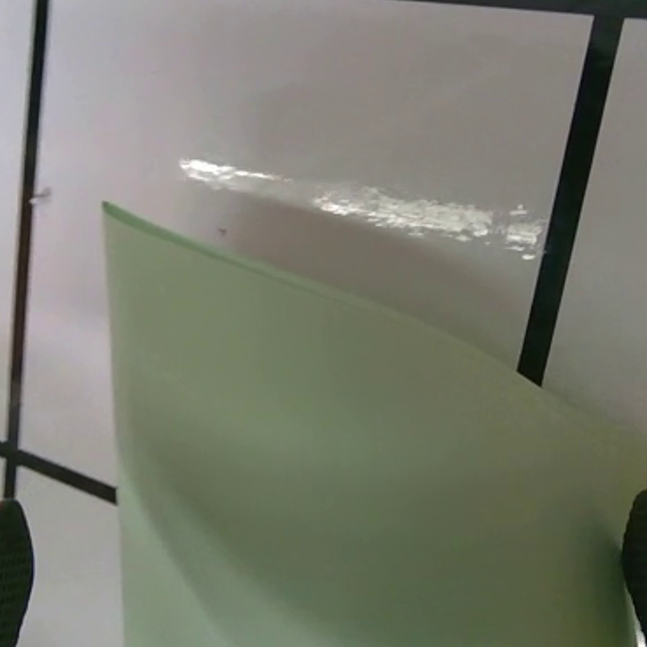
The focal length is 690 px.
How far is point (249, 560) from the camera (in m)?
0.126
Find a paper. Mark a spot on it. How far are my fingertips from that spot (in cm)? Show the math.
Where the fingertips would meet: at (326, 533), depth ~ 9.3 cm
Paper: at (367, 516), depth ~ 11.6 cm
Forward = object depth - fingertip depth = 11.6 - 9.3 = 2.3 cm
Right of the fingertips ~ 0.7 cm
Down from the fingertips ~ 0.6 cm
Distance = sqrt(forward**2 + right**2 + down**2) = sqrt(2.3**2 + 0.7**2 + 0.6**2) = 2.5 cm
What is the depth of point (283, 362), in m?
0.119
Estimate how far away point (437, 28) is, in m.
0.103
